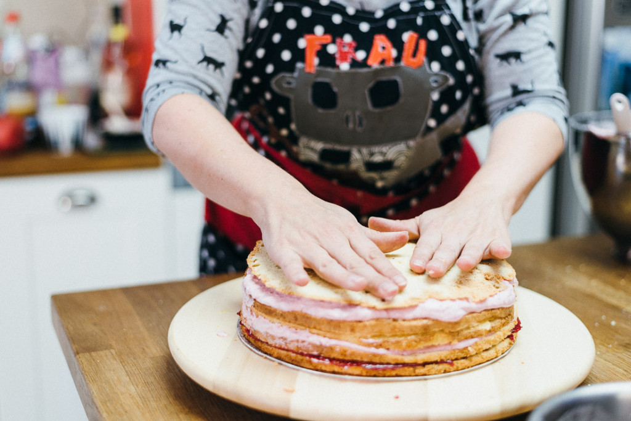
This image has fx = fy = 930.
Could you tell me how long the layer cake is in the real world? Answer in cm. 25.8 cm.
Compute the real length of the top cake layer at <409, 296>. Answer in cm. Best guess, 25.2 cm.
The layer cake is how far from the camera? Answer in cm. That's 84.5 cm.
